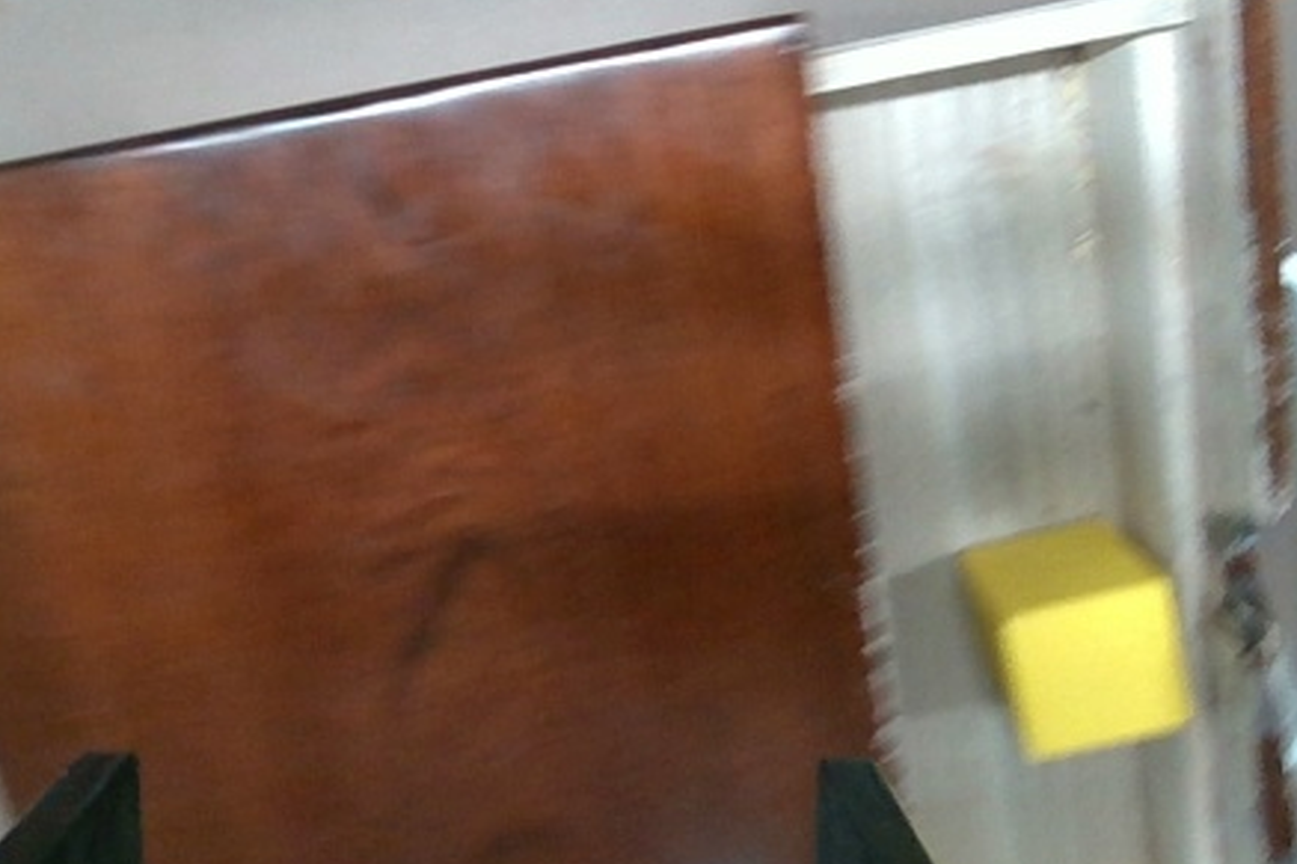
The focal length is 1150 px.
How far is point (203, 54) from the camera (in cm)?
47.9
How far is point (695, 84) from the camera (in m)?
0.264
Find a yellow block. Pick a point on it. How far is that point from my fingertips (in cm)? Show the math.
Where the fingertips would meet: pixel (480, 783), depth: about 16.4 cm
Yellow block: pixel (1072, 604), depth: about 34.0 cm
Ahead = object depth - fingertip depth = 34.0 - 16.4 = 17.6 cm
Right of the fingertips: about 16.5 cm
Down from the fingertips: about 1.4 cm
Total distance = sqrt(ahead^2 + right^2 + down^2) = sqrt(17.6^2 + 16.5^2 + 1.4^2) = 24.2 cm
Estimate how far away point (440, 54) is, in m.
0.471
